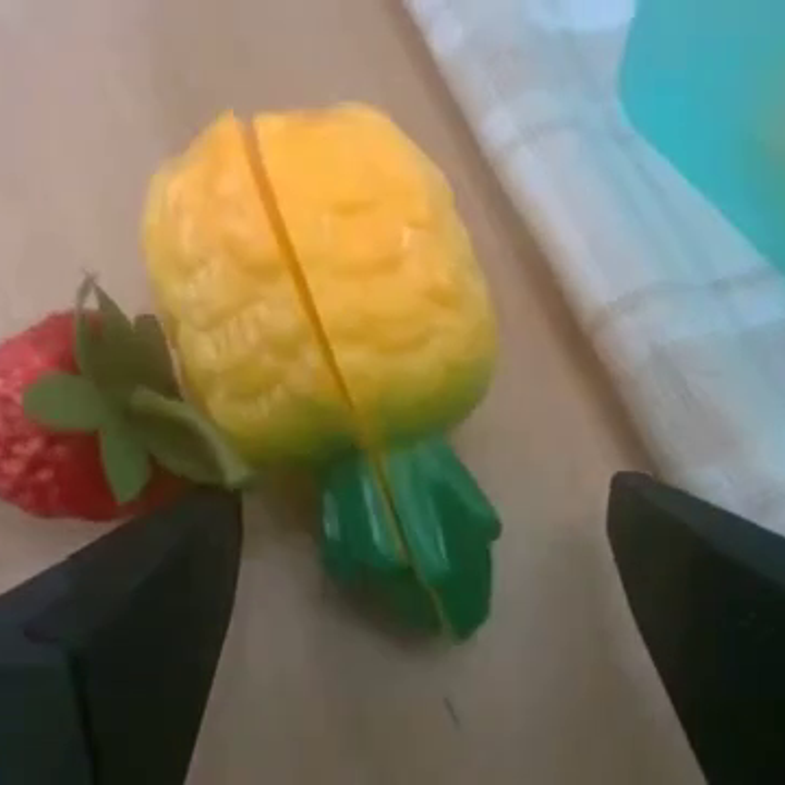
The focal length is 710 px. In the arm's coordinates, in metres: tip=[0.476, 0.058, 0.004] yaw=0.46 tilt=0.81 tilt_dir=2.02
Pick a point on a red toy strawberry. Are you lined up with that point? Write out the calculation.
Red toy strawberry: at (90, 443)
Where the gripper would land if lowered vertically: (439, 504)
Gap right in the picture ≈ -0.049 m
Gap up in the picture ≈ 0.004 m
Picture right, in the arm's axes = (cos(yaw), sin(yaw)) = (cos(0.46), sin(0.46)) = (0.896, 0.444)
Picture up, in the arm's axes = (-sin(yaw), cos(yaw)) = (-0.444, 0.896)
Move = gap right × picture right + gap up × picture up = -0.049 × (0.896, 0.444) + 0.004 × (-0.444, 0.896) = (-0.046, -0.018) m
Goal = tip + move = (0.476, 0.058) + (-0.046, -0.018) = (0.430, 0.040) m
Length of the move = √((-0.046)² + (-0.018)²) = 0.049 m
Lined up (within 0.02 m)? 0.049 ≥ 0.02, so no
